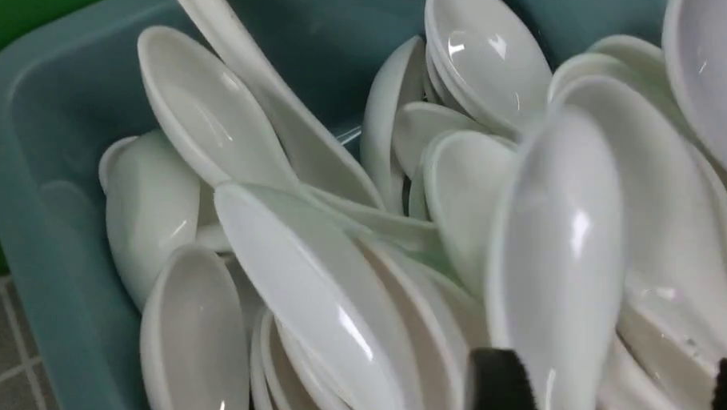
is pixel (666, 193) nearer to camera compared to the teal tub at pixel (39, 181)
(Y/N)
Y
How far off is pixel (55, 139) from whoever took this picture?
23.2 centimeters
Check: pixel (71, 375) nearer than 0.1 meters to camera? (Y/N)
N
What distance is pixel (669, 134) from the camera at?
18.2 centimeters
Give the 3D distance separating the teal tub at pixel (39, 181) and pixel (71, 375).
6.2 centimeters
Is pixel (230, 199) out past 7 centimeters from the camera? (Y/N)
Y
